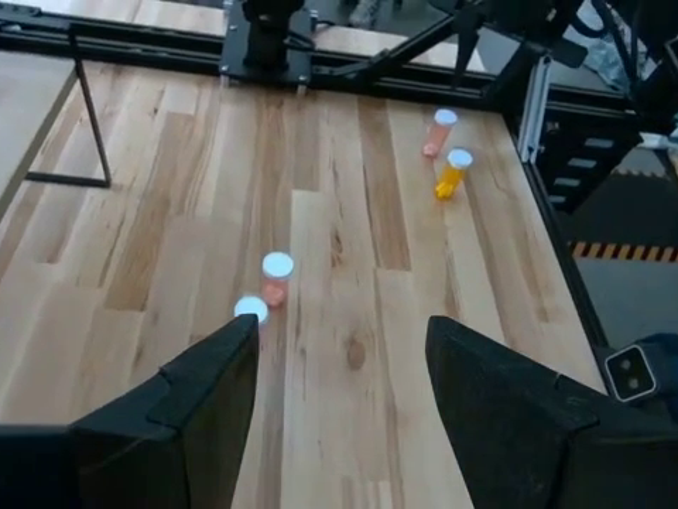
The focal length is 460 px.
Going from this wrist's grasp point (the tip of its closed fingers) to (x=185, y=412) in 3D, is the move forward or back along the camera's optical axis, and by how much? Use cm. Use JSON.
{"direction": "back", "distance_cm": 5.0}

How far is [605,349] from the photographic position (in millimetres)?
482

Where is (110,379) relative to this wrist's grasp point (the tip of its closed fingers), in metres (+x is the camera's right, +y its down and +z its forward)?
(-0.194, 0.085, 0.259)

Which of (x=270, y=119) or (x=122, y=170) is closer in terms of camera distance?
(x=122, y=170)

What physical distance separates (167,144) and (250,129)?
0.353 feet

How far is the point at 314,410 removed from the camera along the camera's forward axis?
39.0cm

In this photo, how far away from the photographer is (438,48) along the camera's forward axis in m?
0.787

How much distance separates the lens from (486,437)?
8.1cm

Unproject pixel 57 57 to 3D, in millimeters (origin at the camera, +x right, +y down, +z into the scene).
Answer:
(-385, -269, 597)

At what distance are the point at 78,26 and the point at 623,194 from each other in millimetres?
2282

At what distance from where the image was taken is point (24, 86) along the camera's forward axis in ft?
1.123

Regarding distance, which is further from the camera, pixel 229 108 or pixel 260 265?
pixel 229 108

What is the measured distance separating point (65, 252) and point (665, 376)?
564mm

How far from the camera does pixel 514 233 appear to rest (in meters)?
0.565

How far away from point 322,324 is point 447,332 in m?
0.350

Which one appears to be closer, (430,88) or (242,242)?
(242,242)

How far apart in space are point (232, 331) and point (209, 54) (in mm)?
650

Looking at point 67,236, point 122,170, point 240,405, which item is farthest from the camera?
point 122,170

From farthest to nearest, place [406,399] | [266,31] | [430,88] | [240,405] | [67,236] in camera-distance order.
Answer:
1. [430,88]
2. [266,31]
3. [67,236]
4. [406,399]
5. [240,405]

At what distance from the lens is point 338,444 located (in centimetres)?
37.7

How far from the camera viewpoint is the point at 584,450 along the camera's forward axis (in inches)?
2.28

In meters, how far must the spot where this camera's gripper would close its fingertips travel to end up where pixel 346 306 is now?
0.349

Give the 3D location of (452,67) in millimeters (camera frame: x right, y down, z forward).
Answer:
(177, -293, 728)

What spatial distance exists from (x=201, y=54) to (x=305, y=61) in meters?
0.149

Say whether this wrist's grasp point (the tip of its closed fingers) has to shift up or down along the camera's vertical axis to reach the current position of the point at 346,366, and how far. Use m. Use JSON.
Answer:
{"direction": "down", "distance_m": 0.083}

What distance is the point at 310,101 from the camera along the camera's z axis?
2.115 feet

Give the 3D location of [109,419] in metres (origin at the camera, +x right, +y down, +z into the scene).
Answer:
(-0.030, 0.021, 0.057)
